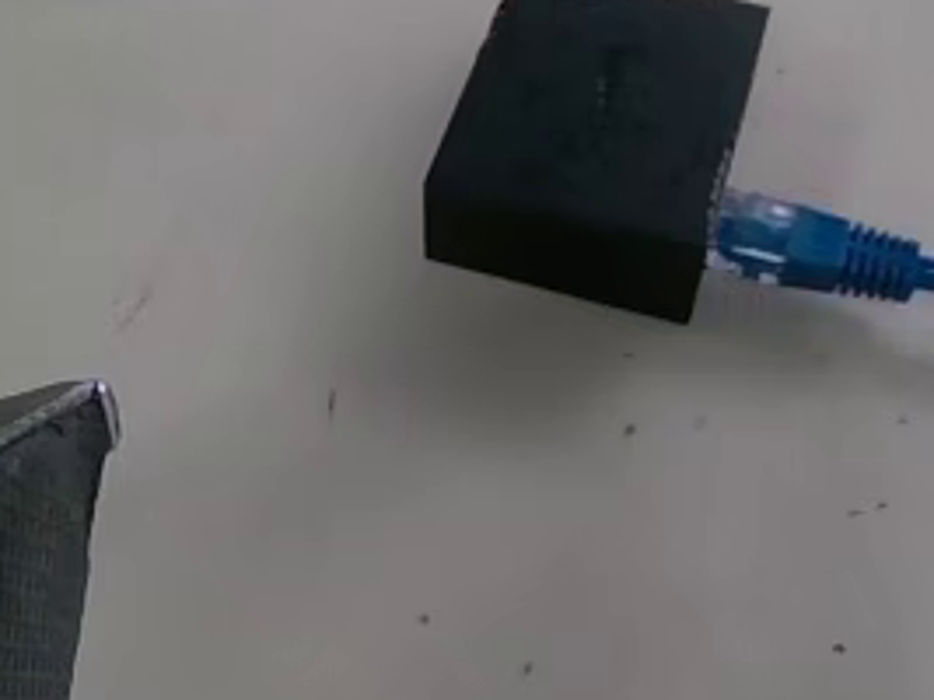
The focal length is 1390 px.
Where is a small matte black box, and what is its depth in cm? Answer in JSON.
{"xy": [578, 169], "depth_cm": 20.1}
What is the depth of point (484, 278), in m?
0.215
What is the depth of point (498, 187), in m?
0.200
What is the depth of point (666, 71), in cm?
21.1
